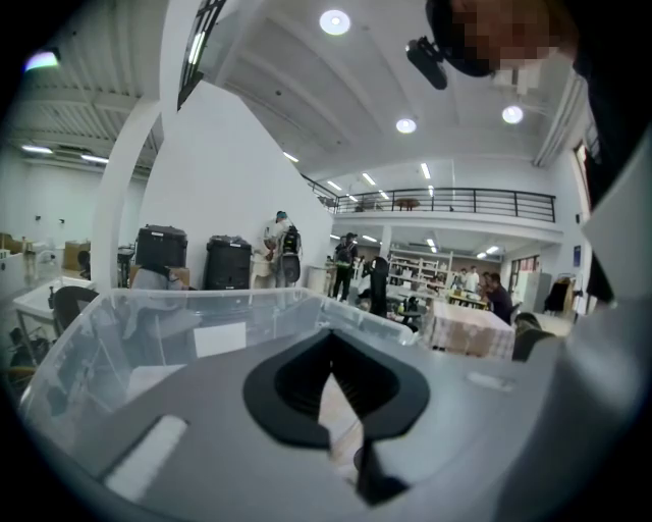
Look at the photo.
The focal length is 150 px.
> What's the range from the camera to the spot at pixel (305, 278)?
Around 370.8 centimetres
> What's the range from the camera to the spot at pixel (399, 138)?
Around 481.5 centimetres
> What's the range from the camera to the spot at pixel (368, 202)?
Around 630.3 centimetres
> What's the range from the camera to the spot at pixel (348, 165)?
Around 695.6 centimetres
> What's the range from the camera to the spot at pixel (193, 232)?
Around 182.7 centimetres
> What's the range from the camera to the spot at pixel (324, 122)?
Around 490.7 centimetres
